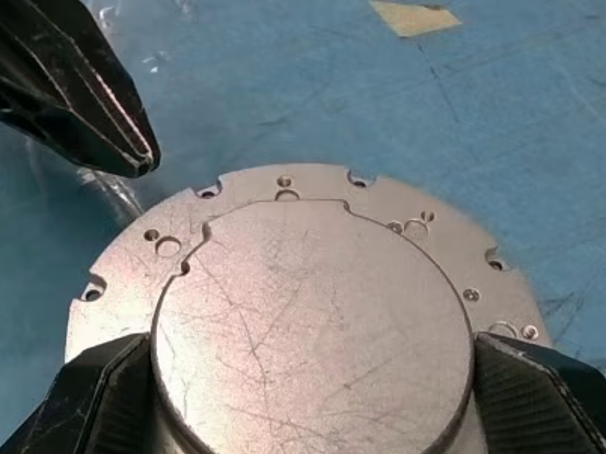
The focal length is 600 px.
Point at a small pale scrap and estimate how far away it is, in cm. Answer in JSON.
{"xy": [406, 18], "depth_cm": 21.9}
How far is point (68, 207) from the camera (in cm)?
17.3
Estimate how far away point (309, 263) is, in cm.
10.2
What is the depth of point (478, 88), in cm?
19.7
